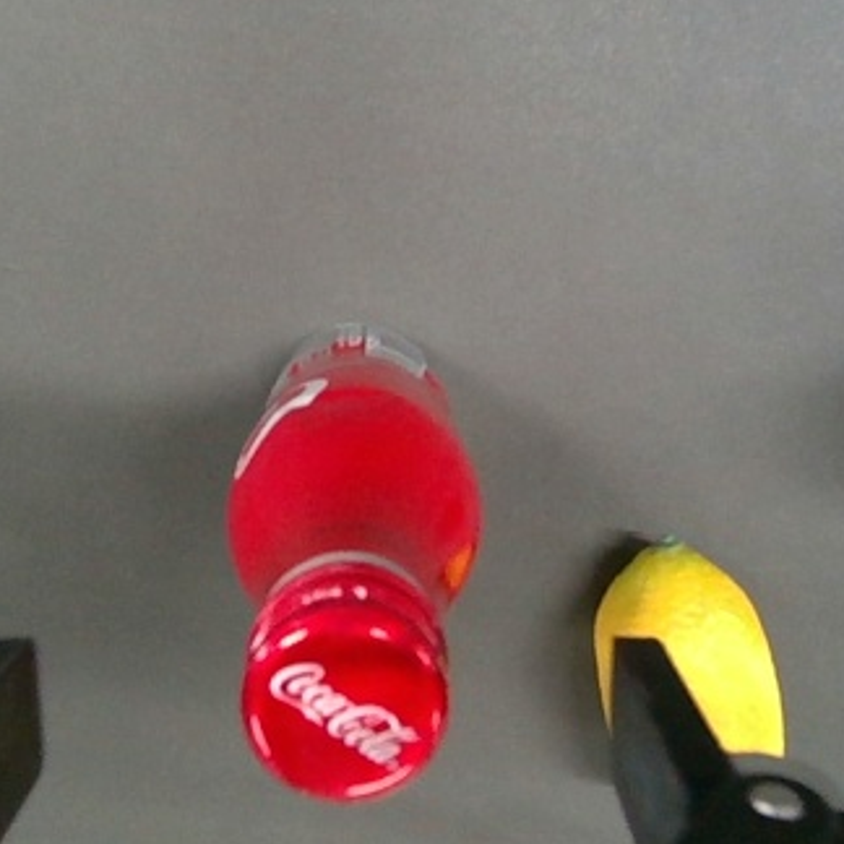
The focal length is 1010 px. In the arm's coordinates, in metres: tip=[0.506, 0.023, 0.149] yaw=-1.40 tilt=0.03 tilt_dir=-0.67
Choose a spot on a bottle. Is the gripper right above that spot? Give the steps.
Bottle: at (350, 496)
Where the gripper would land: (313, 658)
Offset right in the picture ≈ 0.005 m
Offset up in the picture ≈ 0.017 m
Picture right, in the arm's axes = (cos(yaw), sin(yaw)) = (cos(-1.40), sin(-1.40)) = (0.170, -0.985)
Picture up, in the arm's axes = (-sin(yaw), cos(yaw)) = (0.985, 0.170)
Move = offset right × picture right + offset up × picture up = 0.005 × (0.170, -0.985) + 0.017 × (0.985, 0.170) = (0.018, -0.002) m
Target = tip + move = (0.506, 0.023) + (0.018, -0.002) = (0.524, 0.021) m
Length of the move = √(0.018² + (-0.002)²) = 0.018 m
Lined up (within 0.02 m)? 0.018 < 0.02, so yes
